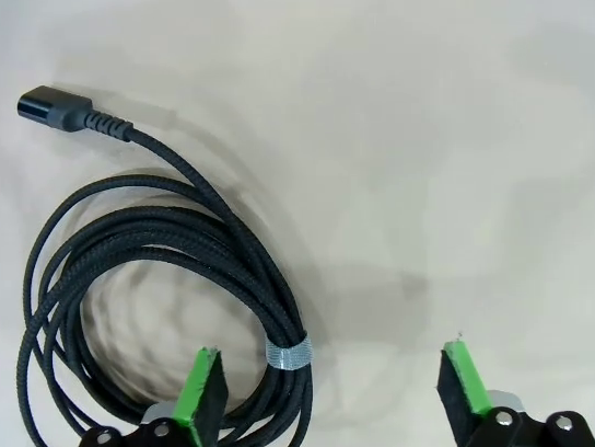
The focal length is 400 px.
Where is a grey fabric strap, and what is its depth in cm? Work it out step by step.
Position in the image: (288, 359)
Opposite edges: (266, 354), (312, 352)
Size in the image = sqrt((312 - 266)^2 + (354 - 352)^2) = 46 px
True size ≈ 1.8 cm
Depth = focal length * true size / size in the image = 400 * 1.8 / 46 = 15.7 cm
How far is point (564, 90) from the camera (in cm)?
13.1
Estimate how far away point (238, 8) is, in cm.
11.8
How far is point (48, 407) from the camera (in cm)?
17.6
